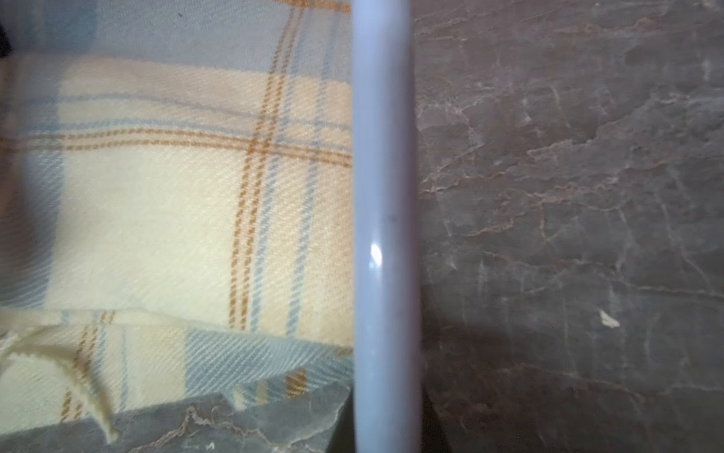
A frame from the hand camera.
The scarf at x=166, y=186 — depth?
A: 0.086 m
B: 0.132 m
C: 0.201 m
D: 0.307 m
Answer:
A
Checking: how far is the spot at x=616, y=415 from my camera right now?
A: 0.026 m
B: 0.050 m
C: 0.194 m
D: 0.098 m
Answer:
D
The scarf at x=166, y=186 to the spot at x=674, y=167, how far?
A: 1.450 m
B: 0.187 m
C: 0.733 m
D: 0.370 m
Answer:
B
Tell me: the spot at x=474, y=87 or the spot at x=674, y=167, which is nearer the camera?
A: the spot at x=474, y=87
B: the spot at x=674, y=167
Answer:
B
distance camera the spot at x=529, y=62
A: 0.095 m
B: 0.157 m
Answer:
B
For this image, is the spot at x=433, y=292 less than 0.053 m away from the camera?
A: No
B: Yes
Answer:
A
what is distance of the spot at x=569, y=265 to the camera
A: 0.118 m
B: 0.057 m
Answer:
A
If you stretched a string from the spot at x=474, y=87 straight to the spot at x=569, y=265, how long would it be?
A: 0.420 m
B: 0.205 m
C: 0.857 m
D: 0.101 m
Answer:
D
